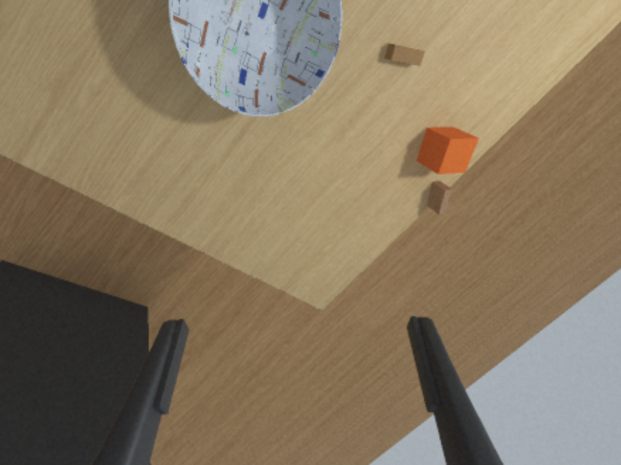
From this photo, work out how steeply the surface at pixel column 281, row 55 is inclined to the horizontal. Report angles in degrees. About 33°.
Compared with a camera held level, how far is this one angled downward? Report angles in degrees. About 49°.
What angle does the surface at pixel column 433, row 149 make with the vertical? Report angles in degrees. About 0°.
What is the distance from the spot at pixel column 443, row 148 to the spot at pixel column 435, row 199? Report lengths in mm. About 131mm.
